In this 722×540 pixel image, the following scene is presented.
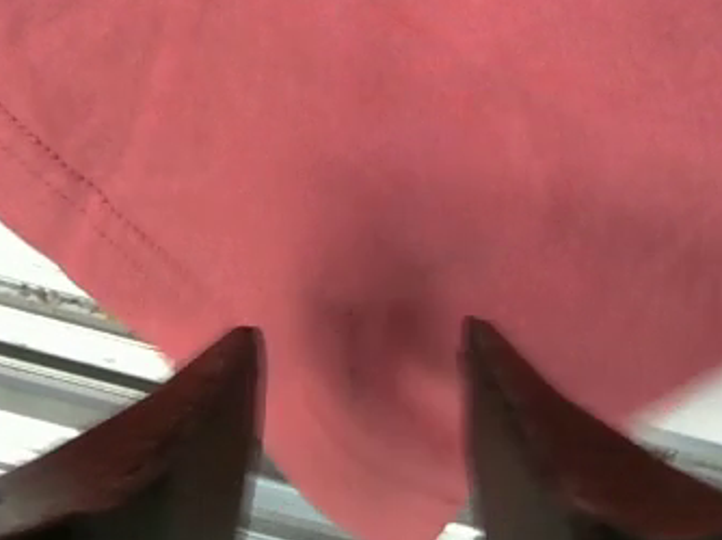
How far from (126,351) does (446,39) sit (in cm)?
9.8

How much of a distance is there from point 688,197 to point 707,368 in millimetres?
40

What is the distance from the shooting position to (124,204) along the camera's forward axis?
0.17m

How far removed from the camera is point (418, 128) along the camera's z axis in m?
0.16

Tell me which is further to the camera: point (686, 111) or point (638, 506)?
point (686, 111)

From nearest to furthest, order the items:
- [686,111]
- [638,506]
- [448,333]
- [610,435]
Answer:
[638,506] → [610,435] → [686,111] → [448,333]

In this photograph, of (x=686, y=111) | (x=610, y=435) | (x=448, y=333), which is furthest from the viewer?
(x=448, y=333)

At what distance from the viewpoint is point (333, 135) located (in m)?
0.16

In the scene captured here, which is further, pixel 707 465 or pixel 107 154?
pixel 707 465

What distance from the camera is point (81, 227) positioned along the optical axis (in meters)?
0.17

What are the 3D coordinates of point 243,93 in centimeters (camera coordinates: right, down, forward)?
(-2.2, -3.3, 16.0)

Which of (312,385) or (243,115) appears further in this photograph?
(312,385)

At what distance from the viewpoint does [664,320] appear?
175 millimetres

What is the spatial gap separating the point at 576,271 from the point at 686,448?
0.177 feet

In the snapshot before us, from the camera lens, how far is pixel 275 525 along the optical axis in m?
0.21

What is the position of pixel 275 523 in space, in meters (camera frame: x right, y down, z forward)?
(-0.021, 0.062, 0.211)

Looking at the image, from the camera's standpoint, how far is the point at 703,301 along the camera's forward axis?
6.78 inches

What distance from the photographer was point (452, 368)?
18.4 cm

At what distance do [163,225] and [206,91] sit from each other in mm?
30

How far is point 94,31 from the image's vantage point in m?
0.16

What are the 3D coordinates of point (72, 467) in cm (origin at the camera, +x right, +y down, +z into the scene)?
(-2.9, 2.0, 8.8)

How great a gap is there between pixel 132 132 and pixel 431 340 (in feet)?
0.24
